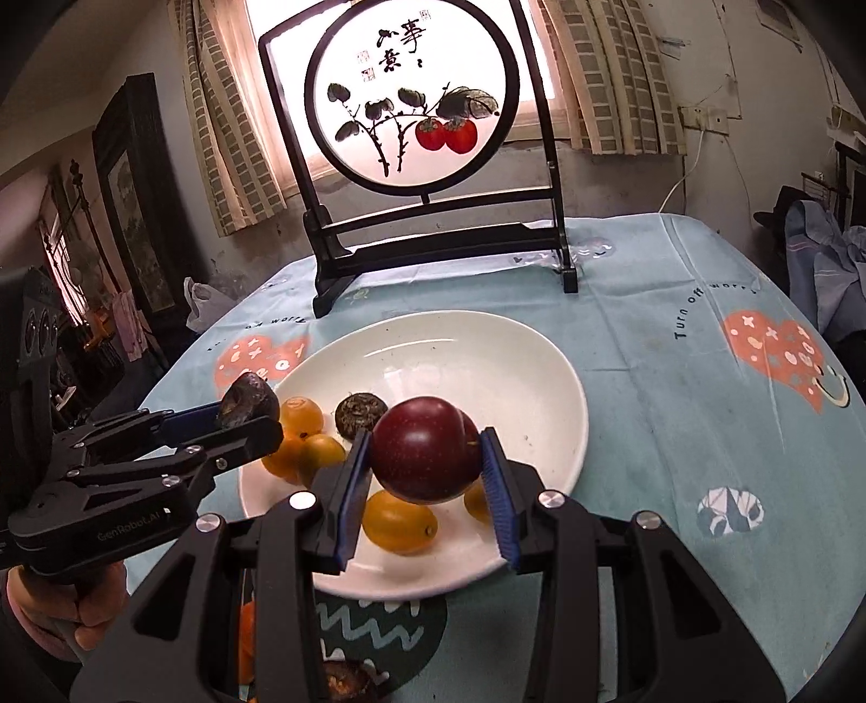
* **the small yellow fruits @ 398,521 distance from lens (centimetres):** 15.2
* **required jaw opening for the dark red plum @ 422,457 (centimetres):** 3.9
